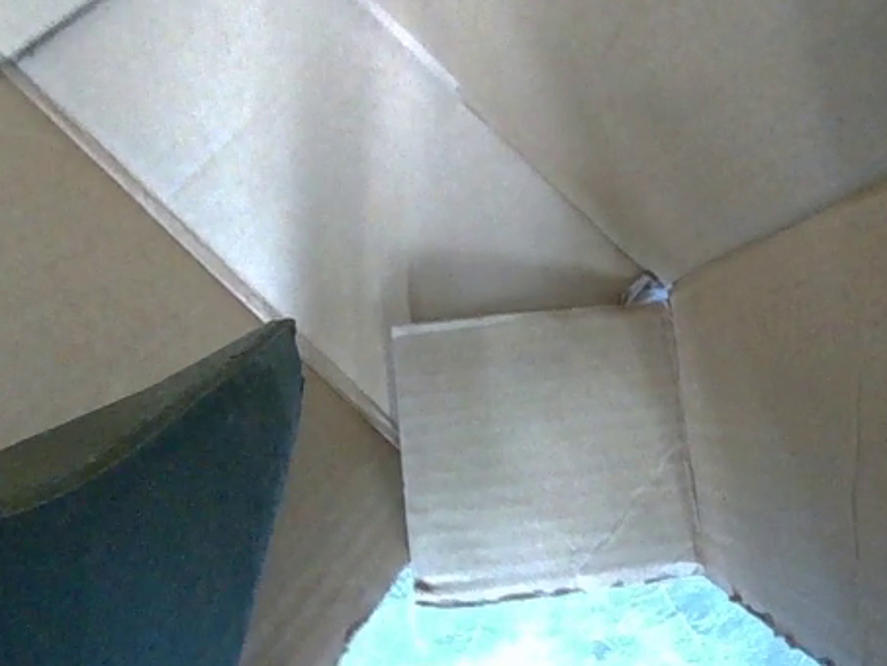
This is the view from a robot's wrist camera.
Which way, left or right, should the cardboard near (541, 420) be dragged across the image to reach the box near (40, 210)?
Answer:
left
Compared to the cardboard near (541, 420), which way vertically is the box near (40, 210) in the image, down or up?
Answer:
up
